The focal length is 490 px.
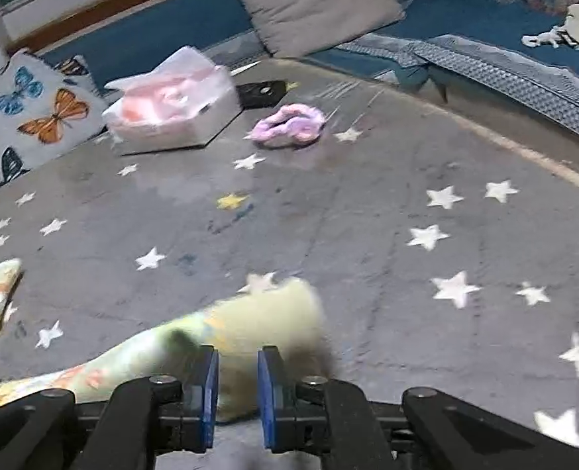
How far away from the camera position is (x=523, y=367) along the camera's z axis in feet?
0.636

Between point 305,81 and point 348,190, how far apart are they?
0.849 ft

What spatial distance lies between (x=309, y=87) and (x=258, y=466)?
42.5cm

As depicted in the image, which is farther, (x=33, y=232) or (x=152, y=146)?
(x=152, y=146)

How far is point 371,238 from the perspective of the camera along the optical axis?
0.294 metres

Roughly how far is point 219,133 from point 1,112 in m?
1.333

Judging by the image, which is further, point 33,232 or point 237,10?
point 237,10

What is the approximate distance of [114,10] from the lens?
6.349ft

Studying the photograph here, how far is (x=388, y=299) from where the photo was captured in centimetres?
25.0

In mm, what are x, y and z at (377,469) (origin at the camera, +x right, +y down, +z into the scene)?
(13, 33, 64)

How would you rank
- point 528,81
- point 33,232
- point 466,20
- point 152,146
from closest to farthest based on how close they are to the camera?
point 33,232 < point 152,146 < point 528,81 < point 466,20

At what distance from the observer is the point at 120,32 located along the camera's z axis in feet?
5.628

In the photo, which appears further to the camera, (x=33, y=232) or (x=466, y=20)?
(x=466, y=20)

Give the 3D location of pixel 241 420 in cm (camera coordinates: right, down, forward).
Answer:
(-2.1, 8.4, 21.3)

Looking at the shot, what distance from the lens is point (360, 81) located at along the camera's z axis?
19.87 inches

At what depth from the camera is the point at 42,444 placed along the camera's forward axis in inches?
2.61

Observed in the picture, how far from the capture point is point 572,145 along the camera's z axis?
1038 millimetres

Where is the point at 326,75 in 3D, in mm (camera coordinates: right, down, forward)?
(45, -183, 548)

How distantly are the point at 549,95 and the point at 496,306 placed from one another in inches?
42.69

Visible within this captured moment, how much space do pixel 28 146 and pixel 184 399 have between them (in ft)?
5.191

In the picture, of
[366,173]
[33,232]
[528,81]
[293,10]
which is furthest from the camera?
[293,10]

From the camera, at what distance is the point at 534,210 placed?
27.1cm

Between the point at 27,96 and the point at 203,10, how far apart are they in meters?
0.769
